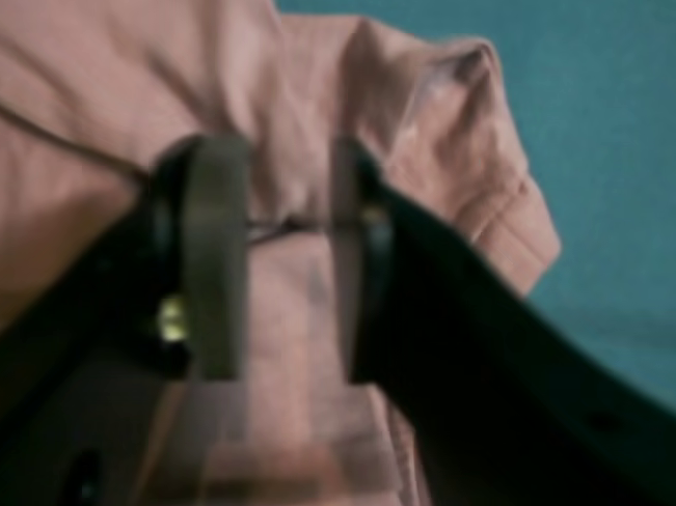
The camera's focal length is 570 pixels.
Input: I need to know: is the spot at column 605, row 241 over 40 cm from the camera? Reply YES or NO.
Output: NO
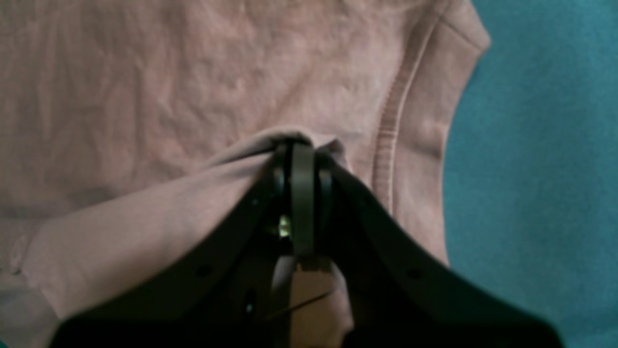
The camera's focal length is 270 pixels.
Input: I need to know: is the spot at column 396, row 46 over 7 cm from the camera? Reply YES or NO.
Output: YES
